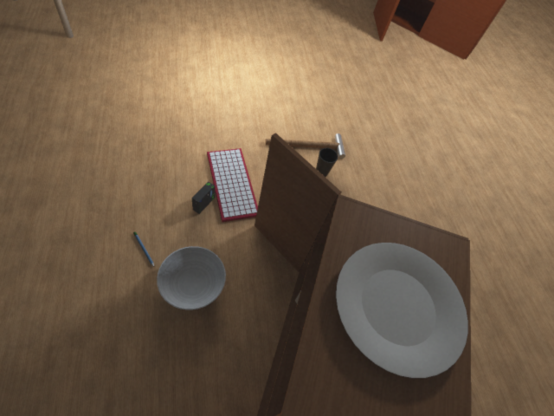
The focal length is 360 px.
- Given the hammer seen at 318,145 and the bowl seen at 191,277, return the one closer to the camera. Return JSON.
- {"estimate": "bowl"}
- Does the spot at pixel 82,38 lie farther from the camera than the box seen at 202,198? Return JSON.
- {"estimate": true}
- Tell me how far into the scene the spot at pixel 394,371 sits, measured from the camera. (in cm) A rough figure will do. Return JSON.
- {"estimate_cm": 57}
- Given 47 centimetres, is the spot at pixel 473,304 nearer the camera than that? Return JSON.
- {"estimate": false}
